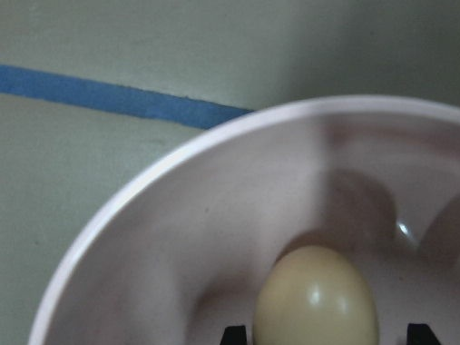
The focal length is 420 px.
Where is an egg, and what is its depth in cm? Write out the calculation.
Pixel: (315, 330)
Endpoints: (253, 330), (377, 330)
Size in pixels = 377 - 253 = 124 px
Actual size ≈ 4.0 cm
Depth = focal length * actual size / size in pixels = 420 * 4.0 / 124 = 13.5 cm
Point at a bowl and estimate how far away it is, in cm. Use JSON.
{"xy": [455, 213], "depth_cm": 13.4}
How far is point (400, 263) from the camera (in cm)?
15.5
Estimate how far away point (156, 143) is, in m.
0.153
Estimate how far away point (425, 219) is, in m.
0.143
